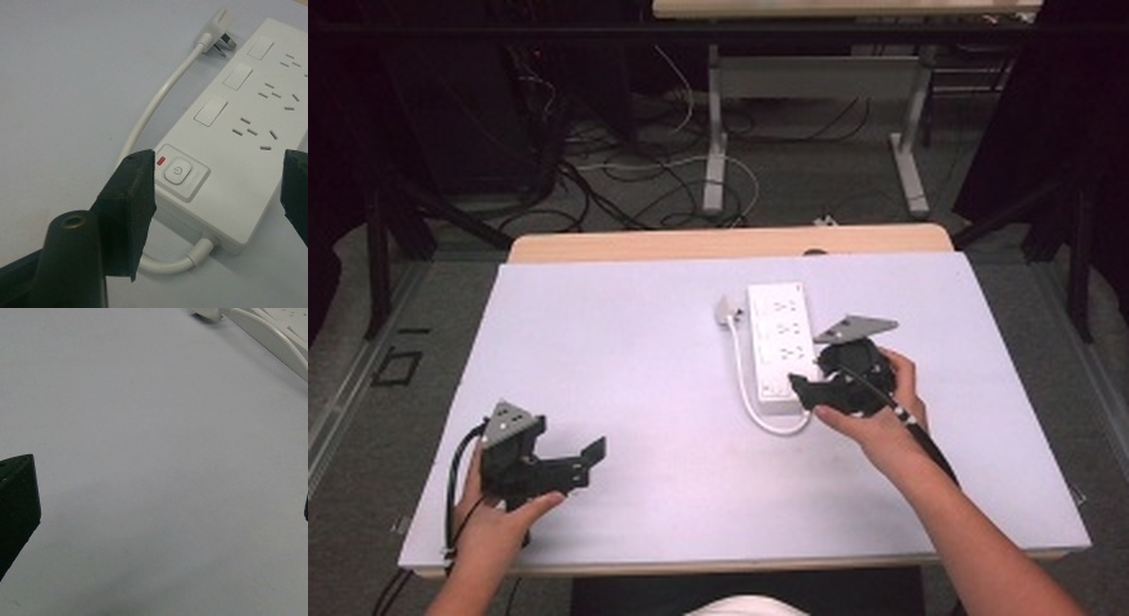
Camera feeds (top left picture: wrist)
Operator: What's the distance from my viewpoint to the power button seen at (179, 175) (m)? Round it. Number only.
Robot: 0.18
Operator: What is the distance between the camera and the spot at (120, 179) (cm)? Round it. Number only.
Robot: 8
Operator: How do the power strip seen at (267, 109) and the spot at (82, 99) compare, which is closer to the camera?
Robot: power strip seen at (267, 109)
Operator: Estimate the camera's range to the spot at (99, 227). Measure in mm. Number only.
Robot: 74
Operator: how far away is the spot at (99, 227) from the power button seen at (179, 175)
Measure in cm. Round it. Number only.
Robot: 11
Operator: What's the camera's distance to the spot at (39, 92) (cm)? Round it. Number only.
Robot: 26
